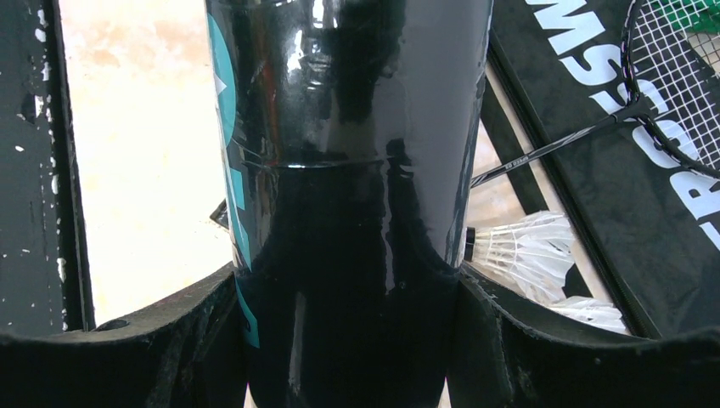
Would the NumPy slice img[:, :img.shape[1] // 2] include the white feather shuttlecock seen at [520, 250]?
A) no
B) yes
A
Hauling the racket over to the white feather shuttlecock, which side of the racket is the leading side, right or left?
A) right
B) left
B
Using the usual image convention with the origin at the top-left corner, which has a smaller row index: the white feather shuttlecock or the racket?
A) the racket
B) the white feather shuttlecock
A
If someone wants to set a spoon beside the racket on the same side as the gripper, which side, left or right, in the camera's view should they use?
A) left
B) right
A
